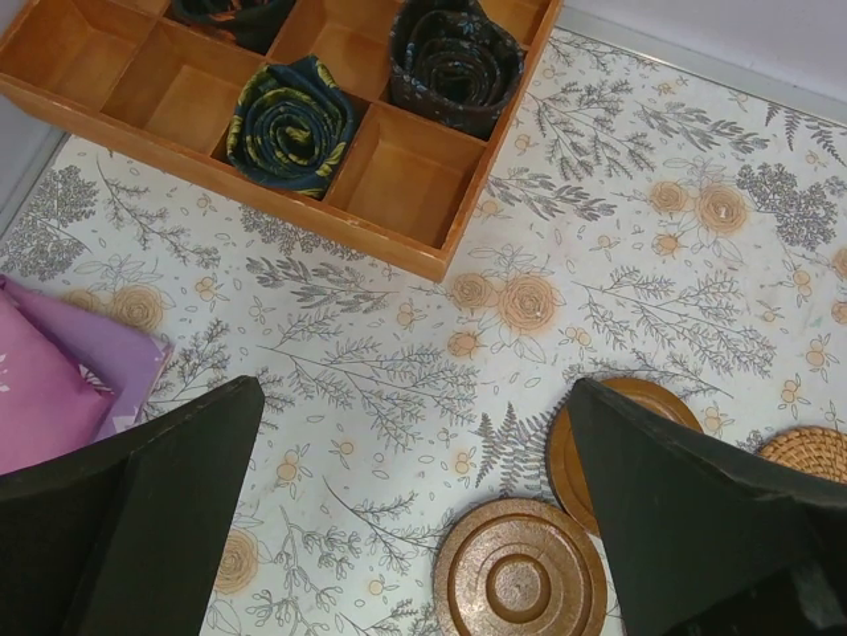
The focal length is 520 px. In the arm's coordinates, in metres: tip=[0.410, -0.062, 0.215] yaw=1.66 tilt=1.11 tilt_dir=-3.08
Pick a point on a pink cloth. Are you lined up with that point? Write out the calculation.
Pink cloth: at (53, 383)
Where the gripper would land, going straight down: (402, 422)
Offset right in the image: about -0.205 m
Offset up in the image: about 0.019 m
Image right, in the arm's axes = (cos(yaw), sin(yaw)) = (cos(1.66), sin(1.66)) = (-0.089, 0.996)
Image up, in the arm's axes = (-sin(yaw), cos(yaw)) = (-0.996, -0.089)
Move = offset right * image right + offset up * image up = -0.205 * (-0.089, 0.996) + 0.019 * (-0.996, -0.089) = (-0.001, -0.206) m
New position = tip + move = (0.410, -0.062) + (-0.001, -0.206) = (0.409, -0.268) m
Length of the move = sqrt((-0.001)^2 + (-0.206)^2) = 0.206 m
Lined up (within 0.02 m)? 0.206 >= 0.02, so no
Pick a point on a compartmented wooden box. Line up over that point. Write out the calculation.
Compartmented wooden box: at (410, 245)
Where the gripper would land, going straight down: (402, 422)
Offset right in the image: about 0.005 m
Offset up in the image: about 0.107 m
Image right, in the arm's axes = (cos(yaw), sin(yaw)) = (cos(1.66), sin(1.66)) = (-0.089, 0.996)
Image up, in the arm's axes = (-sin(yaw), cos(yaw)) = (-0.996, -0.089)
Move = offset right * image right + offset up * image up = 0.005 * (-0.089, 0.996) + 0.107 * (-0.996, -0.089) = (-0.107, -0.005) m
New position = tip + move = (0.410, -0.062) + (-0.107, -0.005) = (0.303, -0.067) m
Length of the move = sqrt((-0.107)^2 + (-0.005)^2) = 0.107 m
Lined up before the move (within 0.02 m)? 0.107 >= 0.02, so no
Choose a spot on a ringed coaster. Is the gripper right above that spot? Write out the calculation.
Ringed coaster: at (520, 571)
Where the gripper would land, going straight down: (402, 422)
Offset right in the image: about 0.077 m
Offset up in the image: about -0.095 m
Image right, in the arm's axes = (cos(yaw), sin(yaw)) = (cos(1.66), sin(1.66)) = (-0.089, 0.996)
Image up, in the arm's axes = (-sin(yaw), cos(yaw)) = (-0.996, -0.089)
Move = offset right * image right + offset up * image up = 0.077 * (-0.089, 0.996) + (-0.095) * (-0.996, -0.089) = (0.088, 0.085) m
New position = tip + move = (0.410, -0.062) + (0.088, 0.085) = (0.498, 0.023) m
Length of the move = sqrt(0.088^2 + 0.085^2) = 0.122 m
Lined up (within 0.02 m)? 0.122 >= 0.02, so no
